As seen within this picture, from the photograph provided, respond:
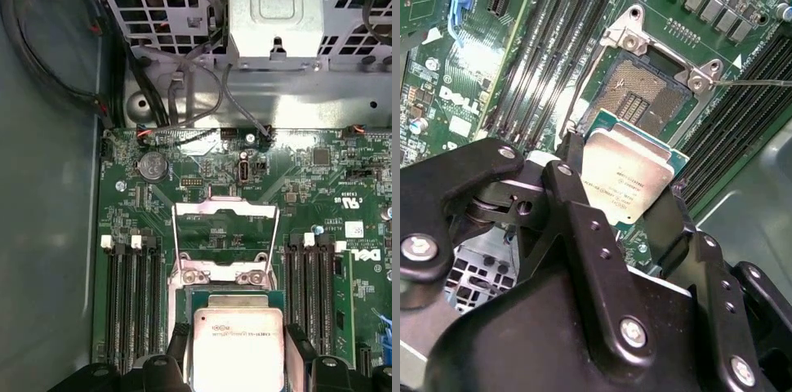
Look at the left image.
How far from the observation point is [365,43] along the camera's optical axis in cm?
23.0

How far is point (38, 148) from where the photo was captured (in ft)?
0.556

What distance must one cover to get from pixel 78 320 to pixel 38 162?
10.8 cm

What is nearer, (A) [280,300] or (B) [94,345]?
(A) [280,300]

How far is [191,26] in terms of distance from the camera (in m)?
0.221

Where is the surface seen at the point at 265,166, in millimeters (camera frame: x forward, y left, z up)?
(229, -50, 21)

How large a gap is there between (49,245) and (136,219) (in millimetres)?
68

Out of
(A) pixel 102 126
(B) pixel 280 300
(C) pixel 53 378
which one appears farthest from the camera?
(A) pixel 102 126

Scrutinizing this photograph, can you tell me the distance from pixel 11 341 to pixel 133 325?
9.0 centimetres

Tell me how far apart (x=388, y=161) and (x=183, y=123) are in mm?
152

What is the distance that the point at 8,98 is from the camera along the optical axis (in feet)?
0.478

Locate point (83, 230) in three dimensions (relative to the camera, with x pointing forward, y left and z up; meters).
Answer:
(0.223, 0.076, -0.023)

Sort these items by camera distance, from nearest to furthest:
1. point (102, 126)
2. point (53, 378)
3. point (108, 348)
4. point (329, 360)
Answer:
point (329, 360) < point (53, 378) < point (108, 348) < point (102, 126)

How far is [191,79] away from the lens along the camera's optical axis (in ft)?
0.859

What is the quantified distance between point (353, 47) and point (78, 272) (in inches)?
10.05

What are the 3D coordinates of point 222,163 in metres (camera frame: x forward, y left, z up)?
(0.237, -0.020, 0.024)

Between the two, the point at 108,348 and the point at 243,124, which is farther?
the point at 243,124

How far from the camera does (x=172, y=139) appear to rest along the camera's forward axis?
243 mm

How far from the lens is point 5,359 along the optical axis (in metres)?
0.143

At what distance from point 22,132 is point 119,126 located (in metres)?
0.108

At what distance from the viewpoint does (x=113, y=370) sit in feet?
0.322

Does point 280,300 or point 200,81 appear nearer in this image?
point 280,300

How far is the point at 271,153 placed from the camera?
235mm
